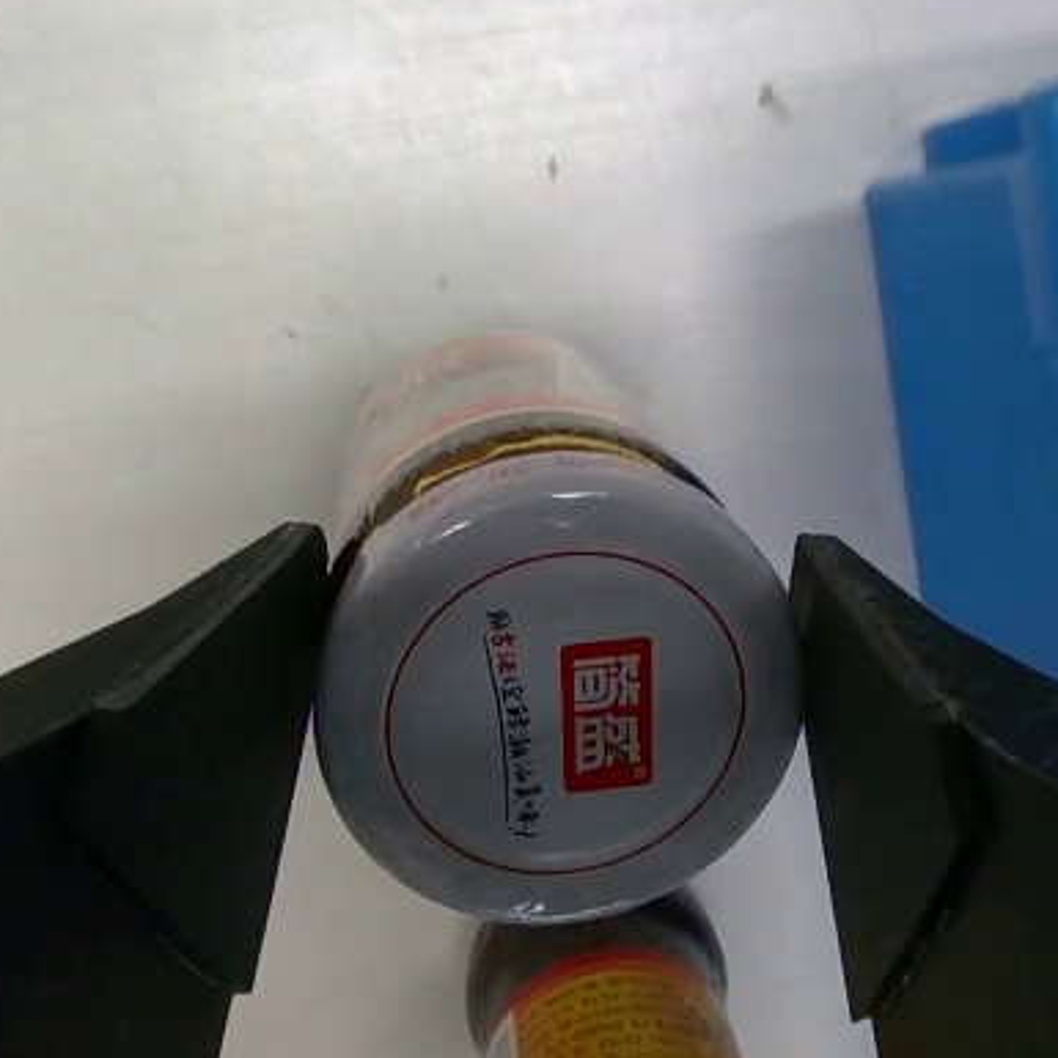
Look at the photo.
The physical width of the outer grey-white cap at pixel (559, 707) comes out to 5.7 cm.
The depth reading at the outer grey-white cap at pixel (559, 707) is 12.5 cm.
